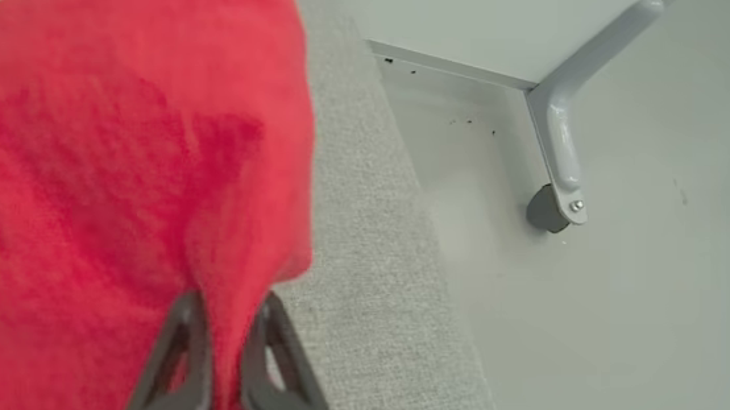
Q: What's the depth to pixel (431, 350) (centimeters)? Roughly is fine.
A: It's 27cm away.
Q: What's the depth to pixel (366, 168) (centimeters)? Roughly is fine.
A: It's 30cm away.
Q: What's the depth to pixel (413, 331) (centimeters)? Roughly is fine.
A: It's 27cm away.
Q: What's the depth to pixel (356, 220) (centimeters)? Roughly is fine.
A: It's 28cm away.
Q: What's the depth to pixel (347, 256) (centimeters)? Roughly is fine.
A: It's 27cm away.
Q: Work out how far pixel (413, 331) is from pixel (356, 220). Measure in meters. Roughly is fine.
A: Around 0.05m, point to point.
